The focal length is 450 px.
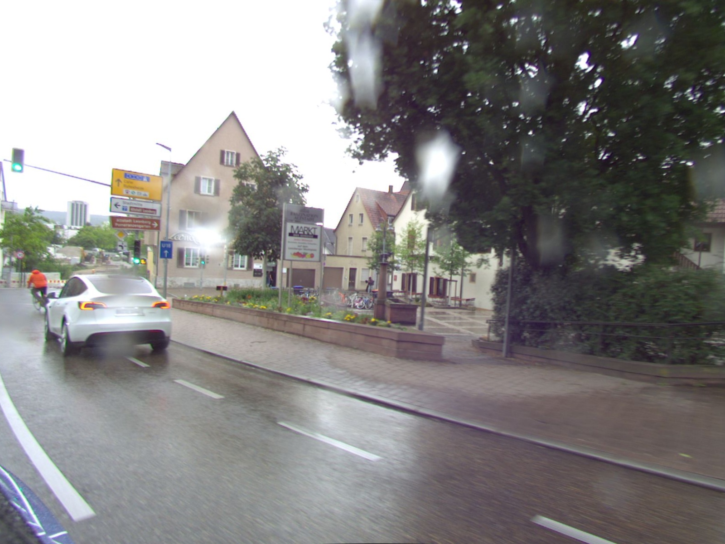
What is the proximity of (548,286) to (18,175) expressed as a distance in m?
20.1

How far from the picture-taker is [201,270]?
127ft

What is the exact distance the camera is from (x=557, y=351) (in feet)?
32.1

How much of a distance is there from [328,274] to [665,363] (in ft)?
133

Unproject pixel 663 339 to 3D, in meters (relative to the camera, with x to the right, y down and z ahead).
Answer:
(4.76, 1.04, 6.97)

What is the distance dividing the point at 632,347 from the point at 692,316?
1.21m

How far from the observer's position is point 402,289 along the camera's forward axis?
1417 inches

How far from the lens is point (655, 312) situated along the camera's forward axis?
7.05 meters

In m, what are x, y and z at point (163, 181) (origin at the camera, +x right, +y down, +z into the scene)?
(-9.52, -4.20, 22.01)

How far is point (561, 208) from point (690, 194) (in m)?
2.61

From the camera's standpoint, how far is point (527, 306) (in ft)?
35.8

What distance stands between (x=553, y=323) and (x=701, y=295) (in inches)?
124

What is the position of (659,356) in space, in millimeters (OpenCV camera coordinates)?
(4870, 1344, 7240)

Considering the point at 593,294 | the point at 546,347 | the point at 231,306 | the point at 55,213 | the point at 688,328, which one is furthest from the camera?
the point at 55,213

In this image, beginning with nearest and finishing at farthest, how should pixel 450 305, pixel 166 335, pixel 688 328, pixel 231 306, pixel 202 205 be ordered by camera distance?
1. pixel 688 328
2. pixel 166 335
3. pixel 231 306
4. pixel 450 305
5. pixel 202 205

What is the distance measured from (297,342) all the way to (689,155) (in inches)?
339

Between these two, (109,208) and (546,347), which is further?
(109,208)

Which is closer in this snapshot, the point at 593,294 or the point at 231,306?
the point at 593,294

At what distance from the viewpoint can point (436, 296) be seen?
32524 millimetres

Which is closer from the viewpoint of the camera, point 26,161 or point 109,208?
point 26,161

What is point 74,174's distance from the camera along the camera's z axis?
19.9 m

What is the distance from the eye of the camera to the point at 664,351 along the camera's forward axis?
7029mm

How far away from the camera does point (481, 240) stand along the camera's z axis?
8.24m
